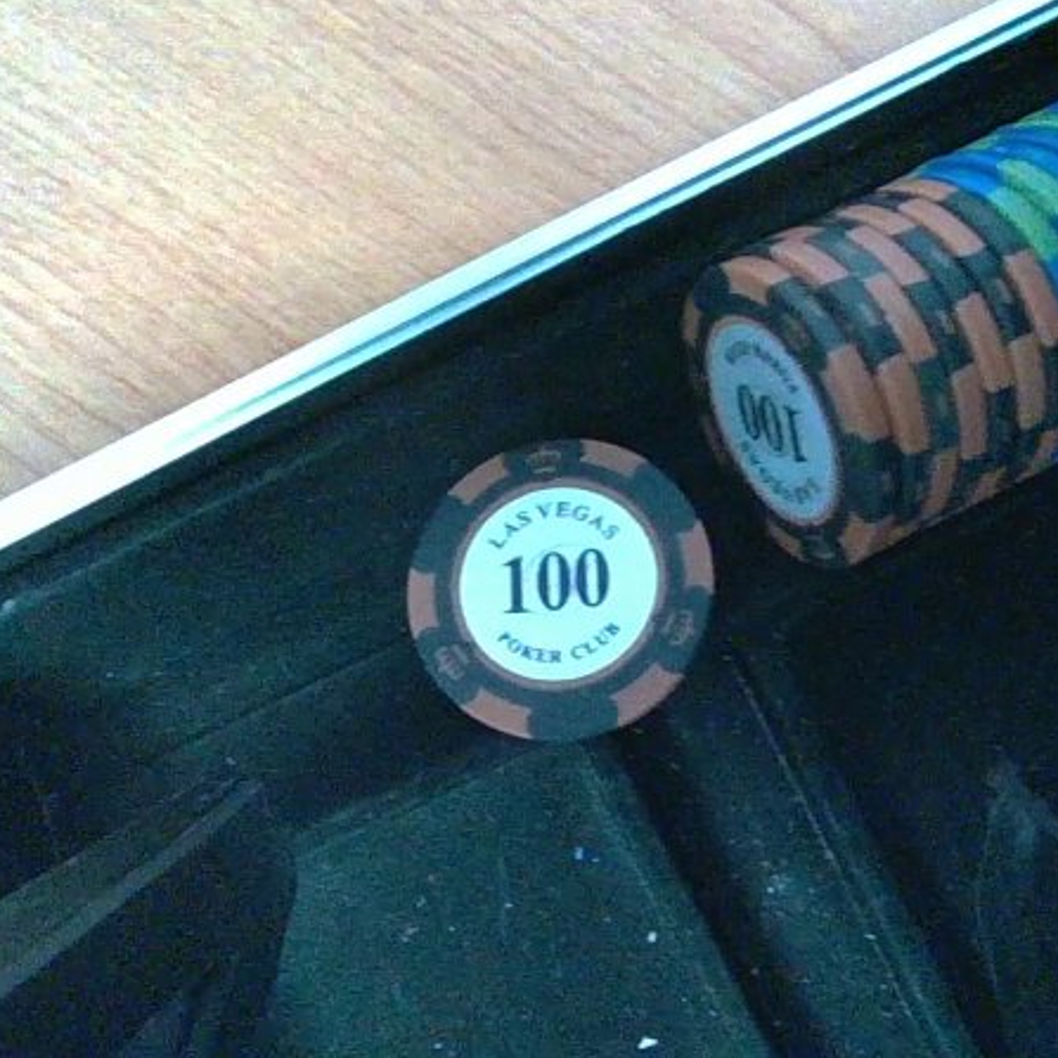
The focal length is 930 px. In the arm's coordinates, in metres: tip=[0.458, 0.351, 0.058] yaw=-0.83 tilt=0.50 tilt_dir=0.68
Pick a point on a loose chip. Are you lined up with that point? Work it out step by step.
Loose chip: pixel (564, 592)
Going straight down, the gripper lands at: (623, 745)
Gap right in the picture ≈ -0.008 m
Gap up in the picture ≈ 0.022 m
Picture right, in the arm's axes = (cos(yaw), sin(yaw)) = (cos(-0.83), sin(-0.83)) = (0.675, -0.738)
Picture up, in the arm's axes = (-sin(yaw), cos(yaw)) = (0.738, 0.675)
Move = gap right × picture right + gap up × picture up = -0.008 × (0.675, -0.738) + 0.022 × (0.738, 0.675) = (0.011, 0.021) m
Goal = tip + move = (0.458, 0.351) + (0.011, 0.021) = (0.469, 0.372) m
Length of the move = √(0.011² + 0.021²) = 0.024 m
Lined up (within 0.02 m)? 0.024 ≥ 0.02, so no
